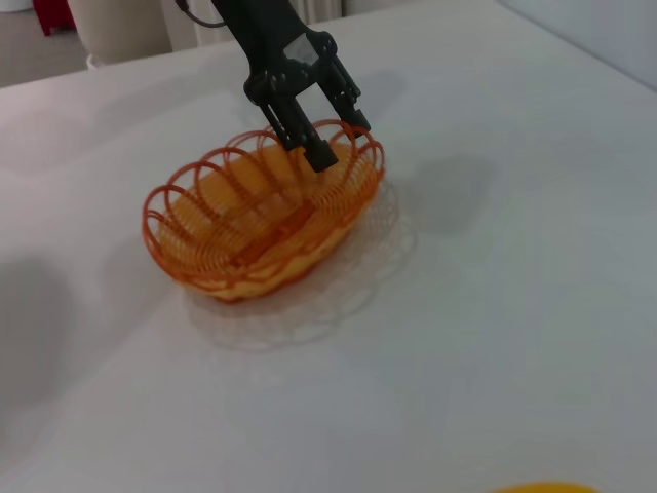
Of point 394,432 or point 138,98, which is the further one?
point 138,98

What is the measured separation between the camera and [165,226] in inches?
17.16

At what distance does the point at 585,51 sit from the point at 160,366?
508 mm

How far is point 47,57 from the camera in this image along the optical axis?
8.283ft

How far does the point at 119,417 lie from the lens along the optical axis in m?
0.322

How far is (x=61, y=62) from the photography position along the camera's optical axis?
8.110 feet

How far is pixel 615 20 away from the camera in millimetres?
569

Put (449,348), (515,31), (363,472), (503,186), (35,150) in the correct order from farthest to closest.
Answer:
(515,31)
(35,150)
(503,186)
(449,348)
(363,472)

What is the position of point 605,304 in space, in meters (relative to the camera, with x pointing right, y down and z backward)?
(0.152, 0.032, -0.353)

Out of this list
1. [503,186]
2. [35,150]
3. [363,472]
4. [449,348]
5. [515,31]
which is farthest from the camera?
[515,31]

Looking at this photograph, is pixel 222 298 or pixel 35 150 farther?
pixel 35 150

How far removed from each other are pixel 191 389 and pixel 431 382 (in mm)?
127

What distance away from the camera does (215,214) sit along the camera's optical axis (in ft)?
1.479

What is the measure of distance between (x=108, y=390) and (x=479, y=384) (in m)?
0.197

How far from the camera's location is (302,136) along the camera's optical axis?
0.404 meters

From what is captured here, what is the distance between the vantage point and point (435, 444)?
0.294 meters

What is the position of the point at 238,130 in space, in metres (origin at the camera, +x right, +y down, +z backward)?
(-0.086, -0.104, -0.554)

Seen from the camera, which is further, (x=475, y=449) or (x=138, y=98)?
(x=138, y=98)

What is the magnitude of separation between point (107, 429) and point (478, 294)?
216mm

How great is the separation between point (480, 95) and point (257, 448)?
1.286ft

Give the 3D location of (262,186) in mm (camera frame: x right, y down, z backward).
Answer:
(-55, -46, -468)

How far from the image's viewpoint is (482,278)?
0.378 meters

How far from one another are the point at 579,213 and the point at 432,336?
0.151 metres
